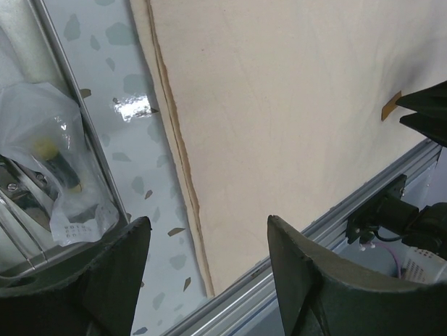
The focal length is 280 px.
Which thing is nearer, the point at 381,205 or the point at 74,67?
the point at 74,67

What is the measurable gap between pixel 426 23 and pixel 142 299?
52.2 cm

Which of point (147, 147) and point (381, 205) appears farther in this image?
point (381, 205)

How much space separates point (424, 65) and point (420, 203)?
1.525 feet

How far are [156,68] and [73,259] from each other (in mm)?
144

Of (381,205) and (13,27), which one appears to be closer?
(13,27)

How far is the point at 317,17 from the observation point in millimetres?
269

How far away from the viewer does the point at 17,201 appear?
17.5 cm

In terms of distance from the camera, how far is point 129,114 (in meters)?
0.20

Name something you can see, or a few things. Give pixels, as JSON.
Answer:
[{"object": "clear packet", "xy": [43, 151]}]

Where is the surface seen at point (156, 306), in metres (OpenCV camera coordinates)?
(-0.069, 0.144, 0.289)

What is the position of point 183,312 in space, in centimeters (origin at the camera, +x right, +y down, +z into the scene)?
(-4.6, 16.5, 32.0)

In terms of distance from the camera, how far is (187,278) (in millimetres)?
302

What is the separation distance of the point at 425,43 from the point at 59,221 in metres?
0.53

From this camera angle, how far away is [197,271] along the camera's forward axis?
308 millimetres

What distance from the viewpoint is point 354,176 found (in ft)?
1.49

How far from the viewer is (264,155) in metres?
0.30

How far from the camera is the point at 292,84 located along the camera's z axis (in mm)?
283
